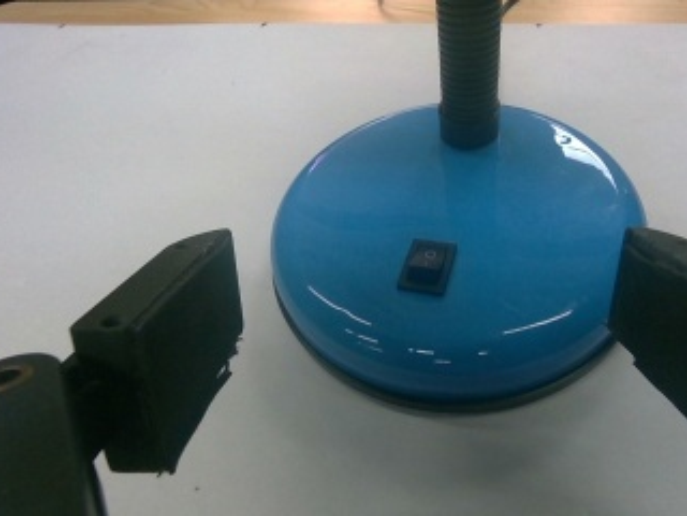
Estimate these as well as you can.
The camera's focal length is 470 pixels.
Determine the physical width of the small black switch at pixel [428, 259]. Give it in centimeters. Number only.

1.4

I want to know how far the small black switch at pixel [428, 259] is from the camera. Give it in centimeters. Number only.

15.2

